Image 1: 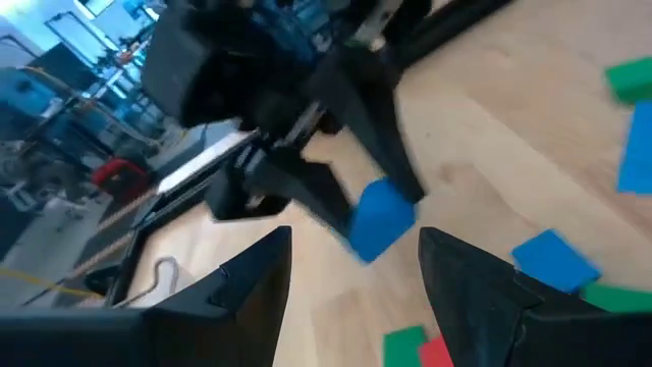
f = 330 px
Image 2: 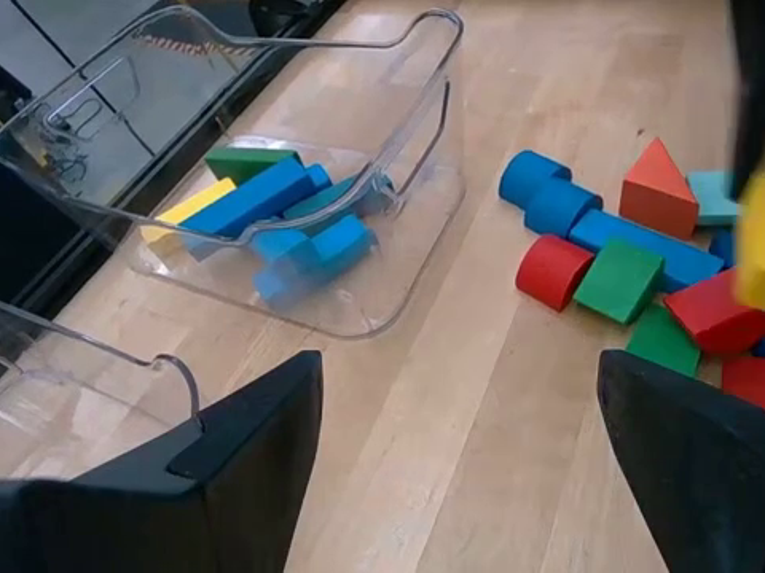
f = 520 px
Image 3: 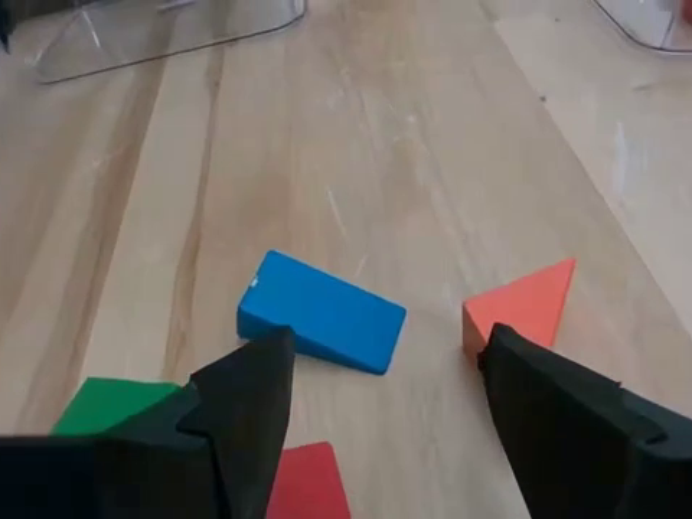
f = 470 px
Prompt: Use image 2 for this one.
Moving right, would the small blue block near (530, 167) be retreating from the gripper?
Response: yes

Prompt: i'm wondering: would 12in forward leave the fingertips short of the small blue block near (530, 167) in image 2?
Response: no

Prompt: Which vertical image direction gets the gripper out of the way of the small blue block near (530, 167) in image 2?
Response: down

